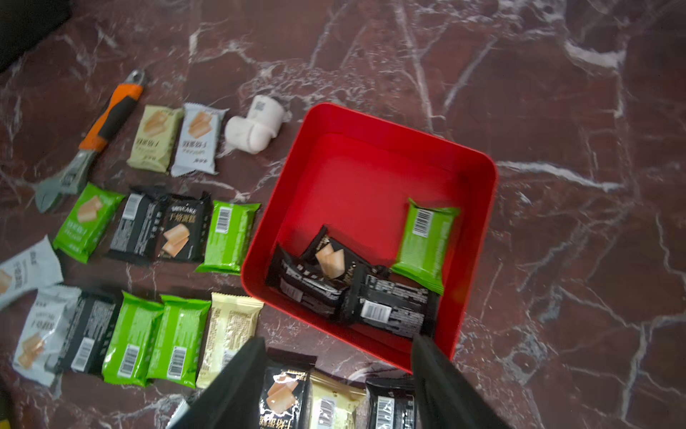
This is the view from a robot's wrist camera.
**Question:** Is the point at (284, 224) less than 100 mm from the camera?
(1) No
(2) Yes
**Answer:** (1)

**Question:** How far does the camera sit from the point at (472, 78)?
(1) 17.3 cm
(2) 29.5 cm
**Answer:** (2)

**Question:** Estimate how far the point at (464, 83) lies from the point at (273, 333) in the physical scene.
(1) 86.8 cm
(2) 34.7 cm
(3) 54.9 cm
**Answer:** (2)

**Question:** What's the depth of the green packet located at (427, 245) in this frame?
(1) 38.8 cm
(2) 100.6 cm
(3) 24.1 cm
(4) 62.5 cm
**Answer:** (3)

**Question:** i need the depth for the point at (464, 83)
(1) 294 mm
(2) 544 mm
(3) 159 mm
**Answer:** (1)

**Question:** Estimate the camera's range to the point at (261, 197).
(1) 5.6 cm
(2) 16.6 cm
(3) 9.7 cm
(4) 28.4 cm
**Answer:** (4)

